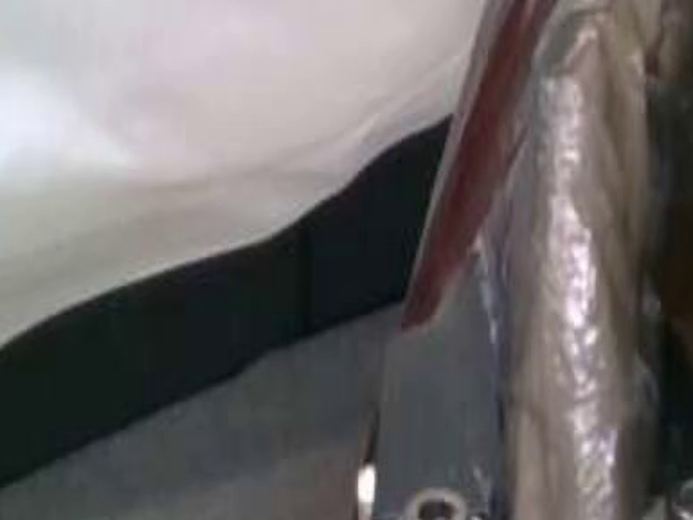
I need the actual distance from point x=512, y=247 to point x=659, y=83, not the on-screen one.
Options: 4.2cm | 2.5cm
2.5cm
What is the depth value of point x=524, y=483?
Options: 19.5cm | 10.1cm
10.1cm
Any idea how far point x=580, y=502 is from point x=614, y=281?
2.0cm
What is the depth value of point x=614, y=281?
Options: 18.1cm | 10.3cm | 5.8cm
10.3cm
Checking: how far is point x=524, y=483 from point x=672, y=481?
1.8cm
